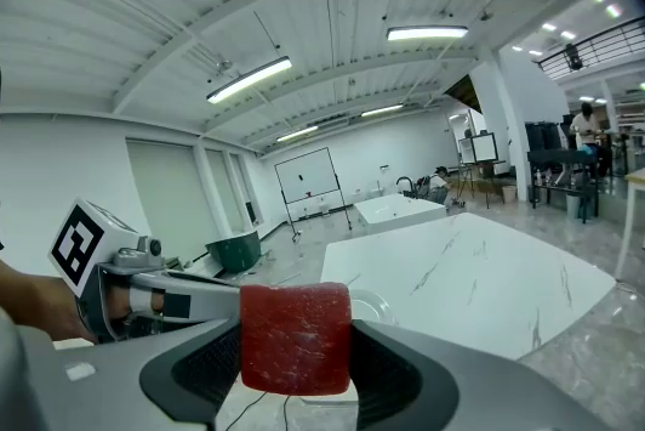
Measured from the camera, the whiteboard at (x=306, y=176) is 3842 mm away.
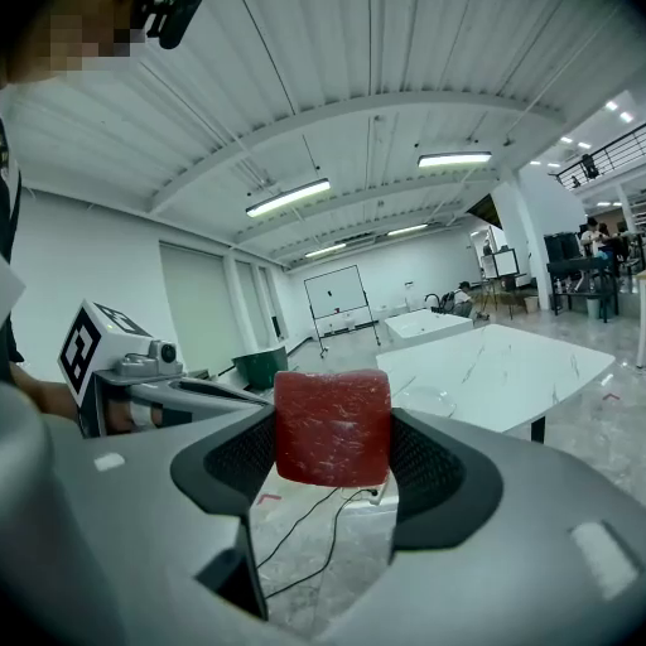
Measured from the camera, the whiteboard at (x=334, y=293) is 4132 mm away.
